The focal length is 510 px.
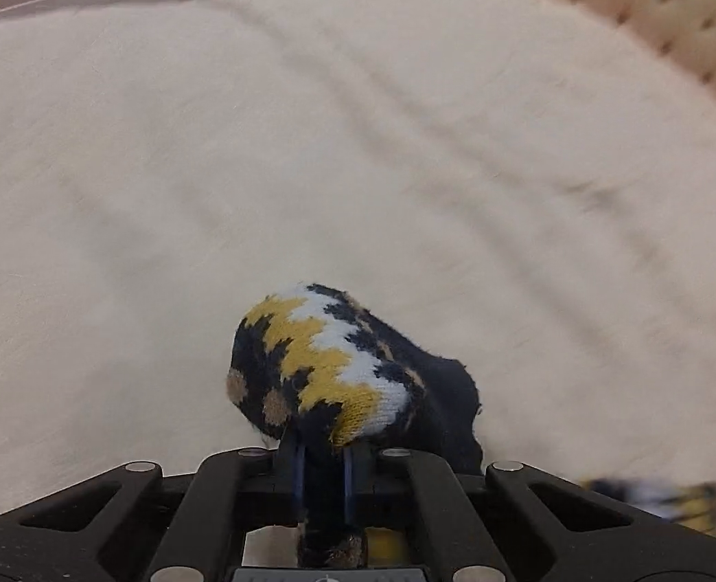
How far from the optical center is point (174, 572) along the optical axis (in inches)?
2.30

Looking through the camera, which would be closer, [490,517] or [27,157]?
[490,517]

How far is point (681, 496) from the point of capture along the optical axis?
28.0 centimetres

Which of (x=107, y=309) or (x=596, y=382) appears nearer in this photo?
(x=107, y=309)

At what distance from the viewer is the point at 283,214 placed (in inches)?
12.54

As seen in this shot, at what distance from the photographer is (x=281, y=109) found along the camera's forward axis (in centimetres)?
39.4

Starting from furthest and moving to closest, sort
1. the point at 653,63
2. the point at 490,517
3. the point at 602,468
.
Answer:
the point at 653,63 > the point at 602,468 > the point at 490,517

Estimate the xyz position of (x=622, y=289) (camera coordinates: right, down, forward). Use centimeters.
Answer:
(24.0, -0.4, 41.6)

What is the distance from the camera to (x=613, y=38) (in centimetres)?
108.3

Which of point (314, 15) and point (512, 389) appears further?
point (314, 15)

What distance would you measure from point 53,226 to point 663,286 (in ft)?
1.704

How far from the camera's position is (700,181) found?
73.0 cm

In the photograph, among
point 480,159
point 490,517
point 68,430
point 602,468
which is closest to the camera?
point 490,517

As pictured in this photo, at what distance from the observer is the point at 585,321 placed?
1.205 feet

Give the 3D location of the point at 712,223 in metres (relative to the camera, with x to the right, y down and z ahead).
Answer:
(0.535, -0.107, 0.627)

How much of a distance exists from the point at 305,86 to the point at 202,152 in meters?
0.148

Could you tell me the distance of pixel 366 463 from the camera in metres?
0.102

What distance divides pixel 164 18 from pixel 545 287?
16.85 inches

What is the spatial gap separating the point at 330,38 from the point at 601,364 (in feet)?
1.432

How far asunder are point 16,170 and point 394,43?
473 millimetres

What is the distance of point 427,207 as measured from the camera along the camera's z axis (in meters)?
0.382

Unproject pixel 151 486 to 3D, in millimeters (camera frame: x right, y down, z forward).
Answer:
(-38, 36, 83)

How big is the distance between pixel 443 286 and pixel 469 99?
0.310 meters
